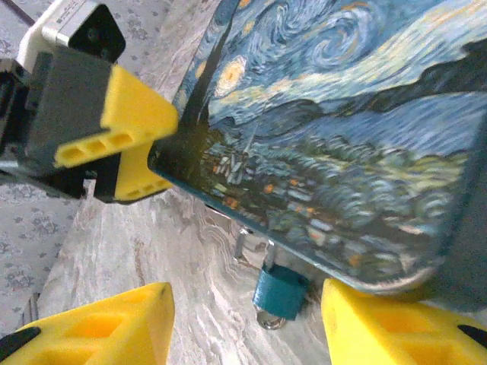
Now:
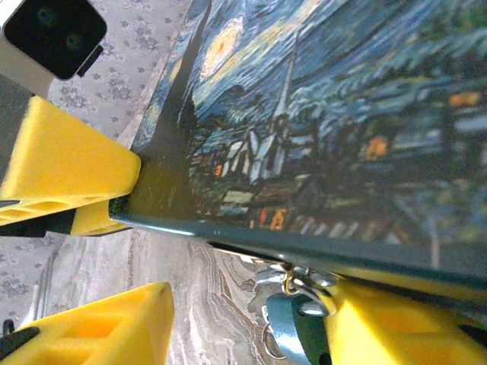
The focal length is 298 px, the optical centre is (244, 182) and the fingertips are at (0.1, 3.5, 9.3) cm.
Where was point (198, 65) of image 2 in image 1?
[215, 80]
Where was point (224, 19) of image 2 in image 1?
[236, 50]
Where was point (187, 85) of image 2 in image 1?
[206, 92]
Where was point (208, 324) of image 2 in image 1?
[230, 288]
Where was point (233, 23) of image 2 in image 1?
[240, 61]
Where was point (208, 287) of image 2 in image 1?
[225, 260]
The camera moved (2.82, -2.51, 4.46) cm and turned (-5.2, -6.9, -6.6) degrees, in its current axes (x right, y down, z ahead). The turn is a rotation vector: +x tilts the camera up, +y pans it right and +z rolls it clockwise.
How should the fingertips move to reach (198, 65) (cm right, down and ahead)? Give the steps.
In image 1: (215, 80)
Lens distortion: small
Corrected for the turn = (215, 80) rotated by (5.2, 6.9, 6.6) degrees = (264, 48)
Shift in x = 264 - 198 = 66 px
Pixels from centre = 264 - 244 = 20 px
Depth = (focal length × move right - pixels from centre × move ahead) / shift = (298 × 2.82 - 20 × 4.46) / 66 = (840.36 - 89.2) / 66 = 751.16 / 66 = 11.4 cm
Right of the camera = (x - centre x) × depth / focal length = (198 - 244) × 11.4 / 298 = -1.8 cm
Down from the camera = (y - centre y) × depth / focal length = (65 - 182) × 11.4 / 298 = -4.5 cm
From the fingertips = (right, down, depth) - fingertips = (-1.8, -4.5, 11.4) - (0.1, 3.5, 9.3) = (-1.9, -8.0, 2.1) cm
Would closing now pinch that exact spot? no
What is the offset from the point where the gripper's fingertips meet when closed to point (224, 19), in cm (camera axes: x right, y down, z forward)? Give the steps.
In image 1: (236, 50)
Lens distortion: small
Corrected for the turn = (236, 50) rotated by (5.2, 6.9, 6.6) degrees = (290, 17)
Shift in x = 290 - 224 = 66 px
Pixels from centre = 290 - 244 = 46 px
Depth = (focal length × move right - pixels from centre × move ahead) / shift = (298 × 2.82 - 46 × 4.46) / 66 = (840.36 - 205.16) / 66 = 635.2 / 66 = 9.6 cm
Right of the camera = (x - centre x) × depth / focal length = (224 - 244) × 9.6 / 298 = -0.6 cm
Down from the camera = (y - centre y) × depth / focal length = (19 - 182) × 9.6 / 298 = -5.3 cm
From the fingertips = (right, down, depth) - fingertips = (-0.6, -5.3, 9.6) - (0.1, 3.5, 9.3) = (-0.7, -8.8, 0.3) cm
Would closing now pinch that exact spot? no
